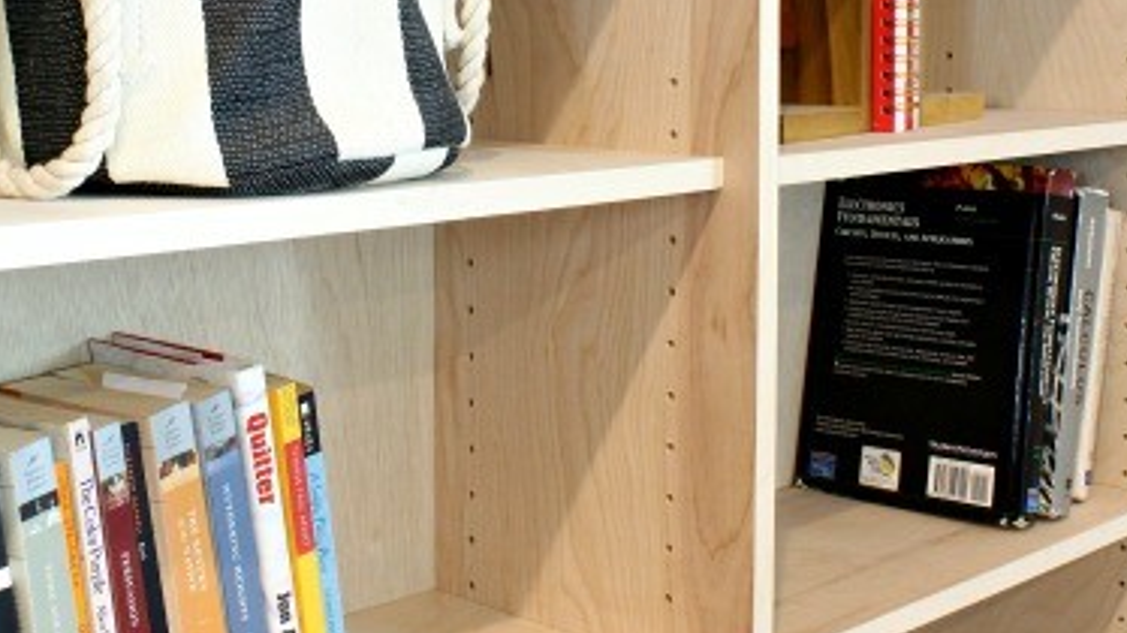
The camera sees the dark textbook near column 935, row 345 at a depth of 2.20 m.
Comparing how far the spot at pixel column 568, row 348 and the spot at pixel column 357, row 152 are from the camera, the farther is the spot at pixel column 568, row 348.
The distance between the lens and the black and white striped basket near column 215, row 13 is 1.50 m.
From where the picture was taken, the spot at pixel column 842, row 275 is about 2.28 m away.
From the lens, the spot at pixel column 667, row 321 is about 1.79 m away.
A string stretched from the dark textbook near column 935, row 345 to the black and white striped basket near column 215, row 13 would measure 0.94 m.
Measured in 3D, the distance from the spot at pixel column 568, row 348 to the spot at pixel column 842, row 275 is 0.51 m.
